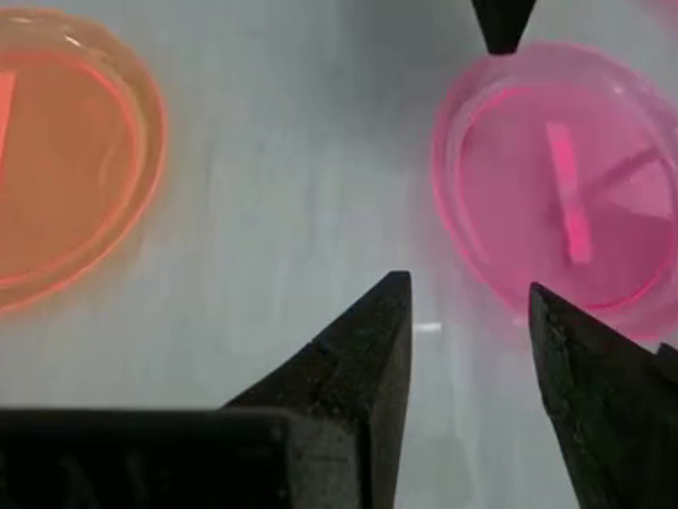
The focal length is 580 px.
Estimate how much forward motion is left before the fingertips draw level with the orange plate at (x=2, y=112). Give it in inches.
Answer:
7.1
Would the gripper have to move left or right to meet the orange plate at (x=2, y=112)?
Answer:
left
